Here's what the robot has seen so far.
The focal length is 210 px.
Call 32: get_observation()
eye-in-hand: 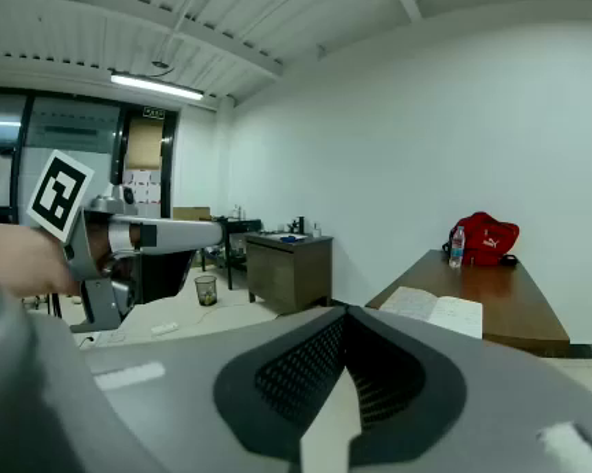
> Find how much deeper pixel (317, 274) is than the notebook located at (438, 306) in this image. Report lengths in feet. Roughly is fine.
4
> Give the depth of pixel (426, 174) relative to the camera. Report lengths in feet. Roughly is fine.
4
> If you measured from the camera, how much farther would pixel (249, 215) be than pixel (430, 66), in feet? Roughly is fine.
6
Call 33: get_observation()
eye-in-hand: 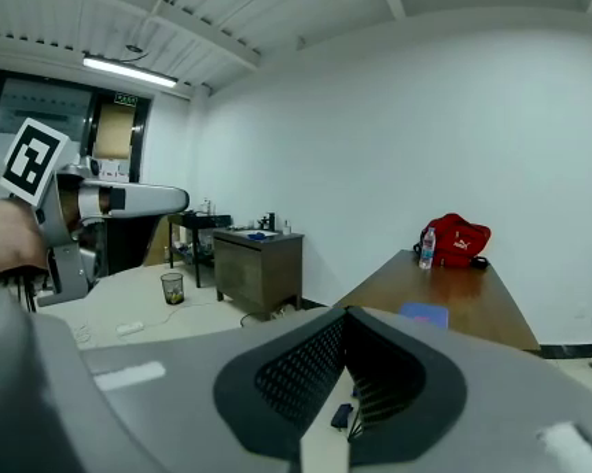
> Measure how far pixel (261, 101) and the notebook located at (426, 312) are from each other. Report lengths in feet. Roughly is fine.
8
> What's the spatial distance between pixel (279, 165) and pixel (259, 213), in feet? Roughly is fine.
2
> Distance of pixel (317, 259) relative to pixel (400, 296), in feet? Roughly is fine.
4
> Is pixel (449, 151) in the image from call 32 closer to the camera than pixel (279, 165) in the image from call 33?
Yes
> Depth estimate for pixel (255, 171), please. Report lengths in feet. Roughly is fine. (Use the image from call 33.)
7
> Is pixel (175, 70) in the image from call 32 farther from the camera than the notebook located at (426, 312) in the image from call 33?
Yes
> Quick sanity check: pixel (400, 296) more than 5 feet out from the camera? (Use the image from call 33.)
No
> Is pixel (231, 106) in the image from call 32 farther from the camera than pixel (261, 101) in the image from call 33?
Yes
